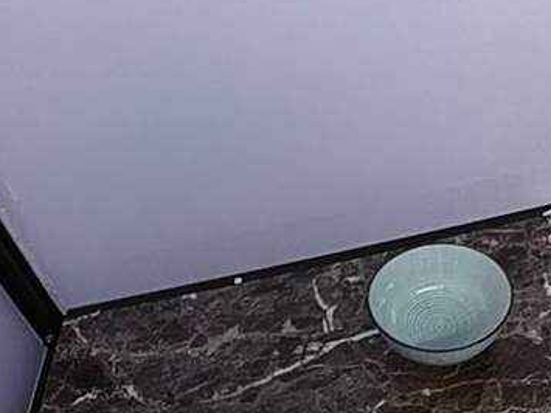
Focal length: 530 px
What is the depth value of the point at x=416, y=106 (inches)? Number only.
18.9
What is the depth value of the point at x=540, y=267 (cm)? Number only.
45.4
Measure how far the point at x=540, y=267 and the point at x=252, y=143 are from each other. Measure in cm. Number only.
29.6
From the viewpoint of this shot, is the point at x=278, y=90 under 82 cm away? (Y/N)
Y.
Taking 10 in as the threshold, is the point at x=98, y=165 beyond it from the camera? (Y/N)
Y.
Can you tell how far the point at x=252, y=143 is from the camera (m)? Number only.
0.495
